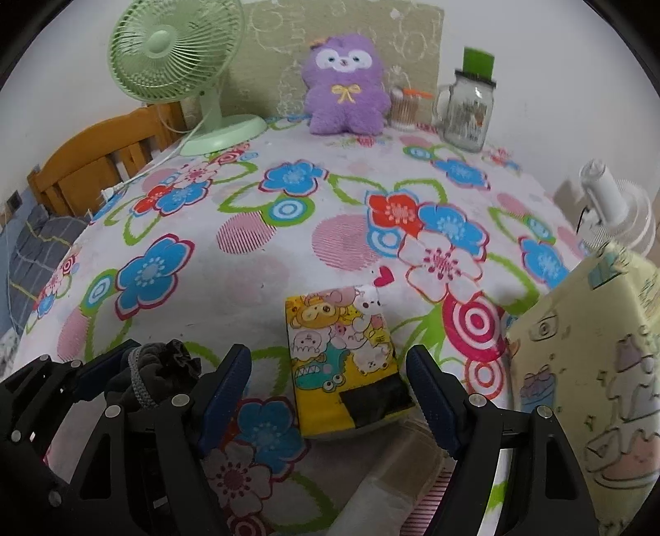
the spot at pixel (385, 482) or the spot at pixel (436, 339) nearer camera: the spot at pixel (385, 482)
which nearer the spot at pixel (266, 426) vs the spot at pixel (274, 226): the spot at pixel (266, 426)
spatial distance the spot at pixel (469, 424) to the spot at pixel (274, 226): 20.0 centimeters
the spot at pixel (533, 342) camera depth: 10.1 centimeters
farther item, the spot at pixel (469, 424) vs the spot at pixel (293, 375): the spot at pixel (293, 375)
the spot at pixel (436, 339) distance from the spot at pixel (266, 426): 11.1 centimeters
